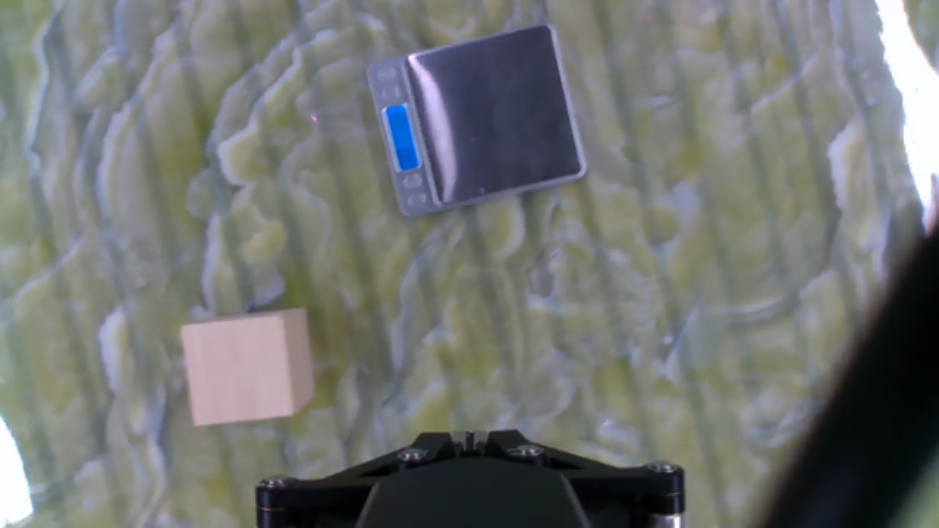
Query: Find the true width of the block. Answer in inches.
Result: 3.1 in
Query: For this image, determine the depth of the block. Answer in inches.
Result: 15.5 in
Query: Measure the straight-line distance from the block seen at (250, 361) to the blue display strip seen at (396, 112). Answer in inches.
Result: 7.3 in
